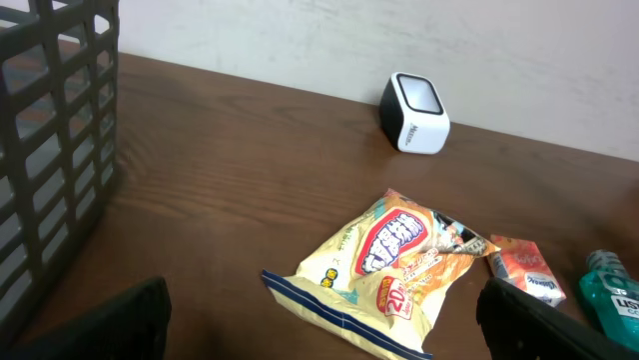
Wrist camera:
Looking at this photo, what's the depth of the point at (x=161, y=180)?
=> 334 mm
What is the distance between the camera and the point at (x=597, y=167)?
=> 705 mm
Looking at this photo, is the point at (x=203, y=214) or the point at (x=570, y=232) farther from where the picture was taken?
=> the point at (x=570, y=232)
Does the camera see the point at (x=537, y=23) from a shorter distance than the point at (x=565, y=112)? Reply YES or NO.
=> YES
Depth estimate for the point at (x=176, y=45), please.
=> 533 mm
